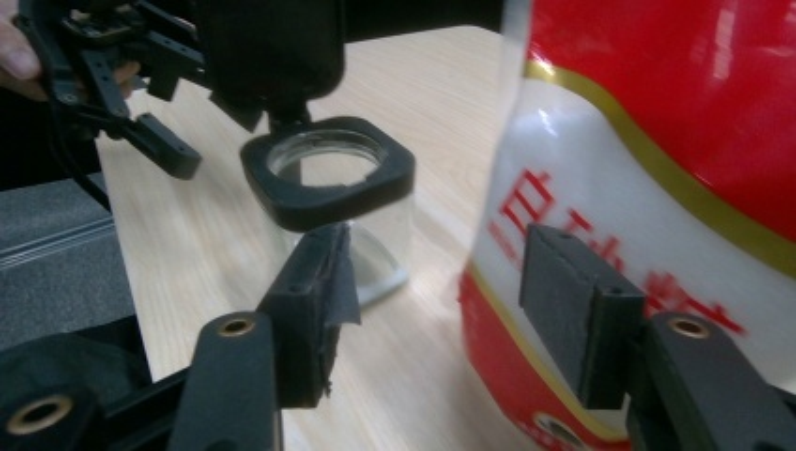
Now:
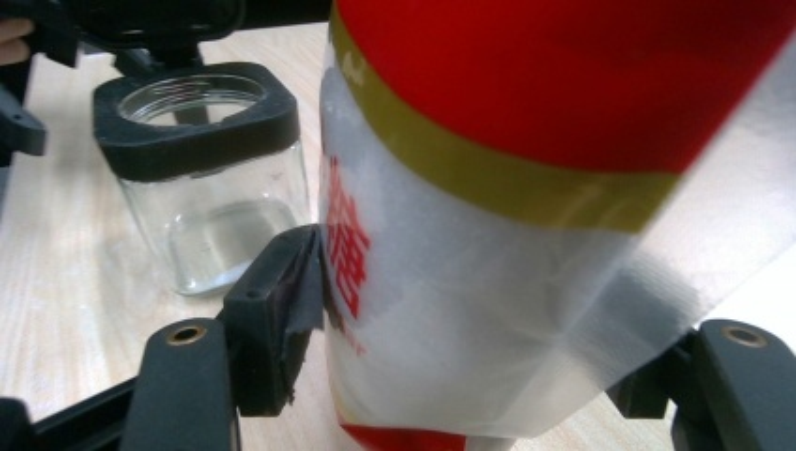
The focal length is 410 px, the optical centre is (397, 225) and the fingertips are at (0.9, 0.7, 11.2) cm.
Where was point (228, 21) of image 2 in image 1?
[331, 82]
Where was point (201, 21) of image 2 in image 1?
[308, 84]
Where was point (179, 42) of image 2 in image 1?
[289, 101]
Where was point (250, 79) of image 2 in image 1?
[361, 134]
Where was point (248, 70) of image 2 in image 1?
[356, 125]
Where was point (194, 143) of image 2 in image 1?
[349, 200]
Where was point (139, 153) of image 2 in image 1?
[312, 211]
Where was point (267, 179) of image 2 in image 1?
[386, 222]
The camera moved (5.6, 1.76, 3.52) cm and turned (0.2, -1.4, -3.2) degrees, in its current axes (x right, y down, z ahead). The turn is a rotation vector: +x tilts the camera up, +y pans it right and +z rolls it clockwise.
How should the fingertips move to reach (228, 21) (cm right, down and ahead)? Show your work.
Match in image 1: (331, 82)
Lens distortion: small
Corrected for the turn = (331, 82) rotated by (-0.2, 1.4, 3.2) degrees = (349, 81)
Shift in x = 349 - 228 = 121 px
Pixels from centre = 349 - 397 = -48 px
Depth = (focal length × move right - pixels from centre × move ahead) / shift = (410 × 5.6 - (-48) × 3.52) / 121 = (2296 - (-168.96)) / 121 = 2464.96 / 121 = 20.4 cm
Right of the camera = (x - centre x) × depth / focal length = (228 - 397) × 20.4 / 410 = -8.4 cm
Down from the camera = (y - centre y) × depth / focal length = (21 - 225) × 20.4 / 410 = -10.2 cm
Offset = (right, down, depth) - fingertips = (-8.4, -10.2, 20.4) - (0.9, 0.7, 11.2) = (-9.3, -10.9, 9.2) cm
Between the fingers? no
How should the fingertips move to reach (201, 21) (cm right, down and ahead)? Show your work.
Match in image 1: (308, 84)
Lens distortion: small
Corrected for the turn = (308, 84) rotated by (-0.2, 1.4, 3.2) degrees = (326, 82)
Shift in x = 326 - 201 = 125 px
Pixels from centre = 326 - 397 = -71 px
Depth = (focal length × move right - pixels from centre × move ahead) / shift = (410 × 5.6 - (-71) × 3.52) / 125 = (2296 - (-249.92)) / 125 = 2545.92 / 125 = 20.4 cm
Right of the camera ≈ -9.8 cm
Down from the camera ≈ -10.3 cm
Offset = (right, down, depth) - fingertips = (-9.8, -10.3, 20.4) - (0.9, 0.7, 11.2) = (-10.7, -11.0, 9.2) cm
Between the fingers? no
